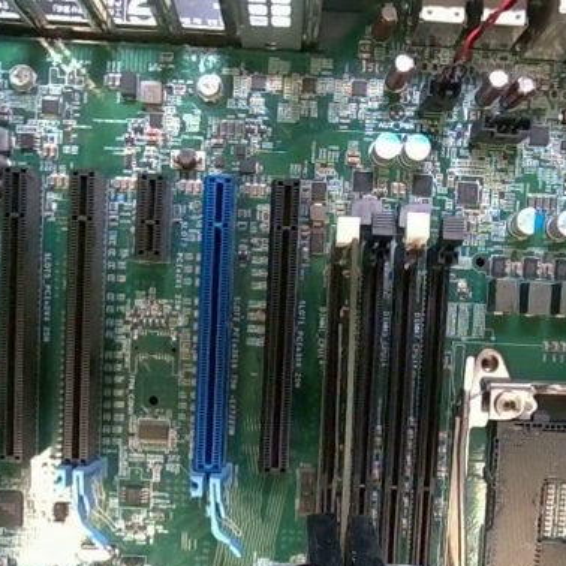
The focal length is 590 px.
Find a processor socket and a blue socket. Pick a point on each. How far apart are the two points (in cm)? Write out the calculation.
Processor socket: pixel (562, 502), depth ≈ 19.1 cm
Blue socket: pixel (213, 328), depth ≈ 17.9 cm
Difference in the image plane ≈ 12.5 cm
Depth difference = 19.1 - 17.9 = 1.2 cm
Distance = sqrt(difference in the image plane^2 + depth difference^2) = sqrt(12.5^2 + 1.2^2) = 12.6 cm
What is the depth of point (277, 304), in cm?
17.9
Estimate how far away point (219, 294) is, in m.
0.175
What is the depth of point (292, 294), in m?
0.180
